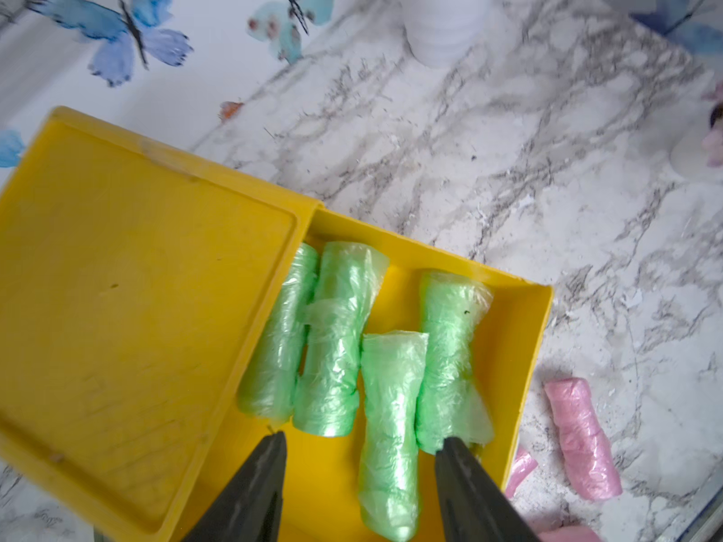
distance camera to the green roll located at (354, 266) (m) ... 0.18
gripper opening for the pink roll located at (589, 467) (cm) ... 5
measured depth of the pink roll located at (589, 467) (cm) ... 29
